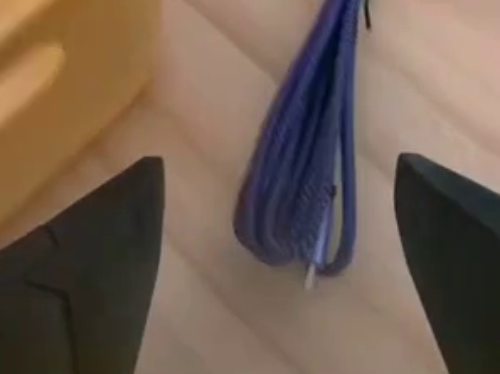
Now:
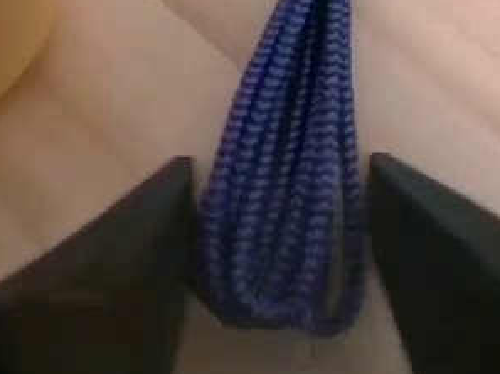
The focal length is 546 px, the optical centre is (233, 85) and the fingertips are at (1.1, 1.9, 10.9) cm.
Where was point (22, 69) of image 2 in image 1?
[137, 92]
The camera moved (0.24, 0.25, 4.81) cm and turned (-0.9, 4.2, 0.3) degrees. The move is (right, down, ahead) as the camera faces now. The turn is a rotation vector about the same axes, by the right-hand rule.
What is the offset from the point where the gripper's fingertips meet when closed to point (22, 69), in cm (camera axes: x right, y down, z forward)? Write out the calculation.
In image 1: (137, 92)
Lens distortion: small
Without the rotation = (137, 92) rotated by (0.9, -4.2, -0.3) degrees = (95, 84)
Parallax in x = 95 - 22 = 73 px
Pixels from centre = 95 - 233 = -138 px
Depth = (focal length × move right - pixels from centre × move ahead) / parallax = (546 × 0.24 - (-138) × 4.81) / 73 = (131.04 - (-663.78)) / 73 = 794.82 / 73 = 10.9 cm
Right of the camera = (x - centre x) × depth / focal length = (22 - 233) × 10.9 / 546 = -4.2 cm
Down from the camera = (y - centre y) × depth / focal length = (69 - 85) × 10.9 / 546 = -0.3 cm
Offset = (right, down, depth) - fingertips = (-4.2, -0.3, 10.9) - (1.1, 1.9, 10.9) = (-5.3, -2.2, 0.0) cm
Between the fingers? no
